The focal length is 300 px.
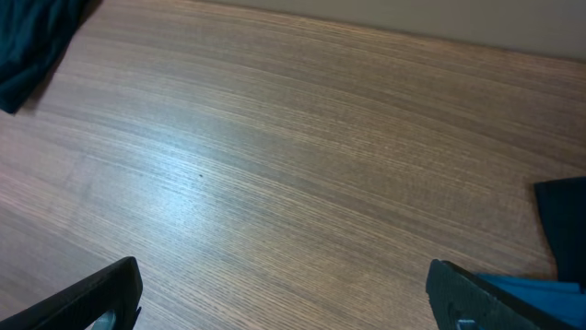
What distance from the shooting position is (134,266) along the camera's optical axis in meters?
0.092

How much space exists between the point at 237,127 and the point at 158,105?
4.86 inches

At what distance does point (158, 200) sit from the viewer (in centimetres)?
35.5

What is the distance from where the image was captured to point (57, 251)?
35.4cm

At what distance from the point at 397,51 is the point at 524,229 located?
0.776 ft

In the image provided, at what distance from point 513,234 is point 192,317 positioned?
0.325 metres

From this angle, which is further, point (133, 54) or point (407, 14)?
point (133, 54)

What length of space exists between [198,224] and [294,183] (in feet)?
0.386

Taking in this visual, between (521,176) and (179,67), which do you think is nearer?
(521,176)

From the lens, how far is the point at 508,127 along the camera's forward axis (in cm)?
31.5

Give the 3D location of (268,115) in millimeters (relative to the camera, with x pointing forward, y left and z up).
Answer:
(368, 30, 61)

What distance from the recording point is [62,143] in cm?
40.9

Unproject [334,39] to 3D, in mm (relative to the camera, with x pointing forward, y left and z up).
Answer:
(390, -55, 164)

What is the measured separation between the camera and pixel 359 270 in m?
0.293

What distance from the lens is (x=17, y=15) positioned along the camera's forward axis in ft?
1.489

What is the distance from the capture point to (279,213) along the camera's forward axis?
0.325 m

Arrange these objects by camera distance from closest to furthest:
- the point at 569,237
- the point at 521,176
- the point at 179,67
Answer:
the point at 569,237, the point at 521,176, the point at 179,67

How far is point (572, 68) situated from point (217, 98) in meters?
0.407

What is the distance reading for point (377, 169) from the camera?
324 mm

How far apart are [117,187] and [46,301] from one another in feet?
1.145

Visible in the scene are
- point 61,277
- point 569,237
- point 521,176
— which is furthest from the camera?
point 61,277

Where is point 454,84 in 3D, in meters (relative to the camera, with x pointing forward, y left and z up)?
(0.341, -0.185, 0.092)

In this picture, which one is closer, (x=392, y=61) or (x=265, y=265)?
(x=265, y=265)
